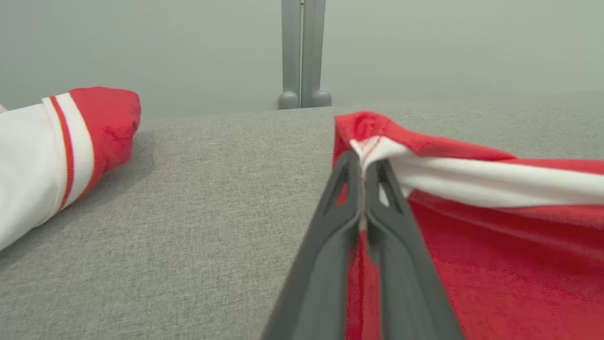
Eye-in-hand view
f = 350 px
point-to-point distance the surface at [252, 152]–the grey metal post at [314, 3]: 15.7 in
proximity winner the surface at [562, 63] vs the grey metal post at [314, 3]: The grey metal post at [314, 3]
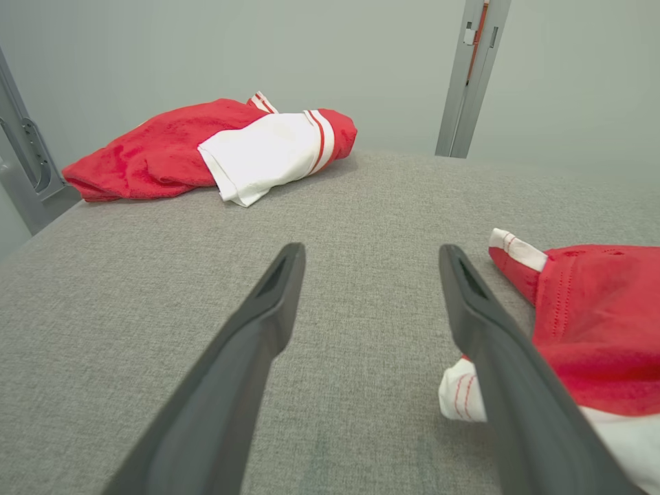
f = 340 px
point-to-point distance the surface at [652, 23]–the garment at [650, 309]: 27.4 in
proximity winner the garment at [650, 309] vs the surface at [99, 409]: The garment at [650, 309]
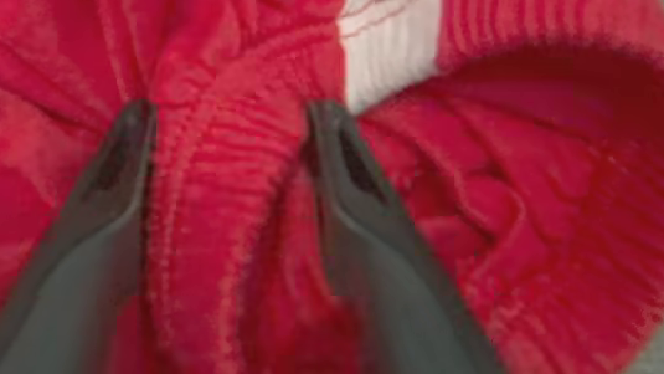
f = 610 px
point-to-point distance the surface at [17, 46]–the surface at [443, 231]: 2.9 in
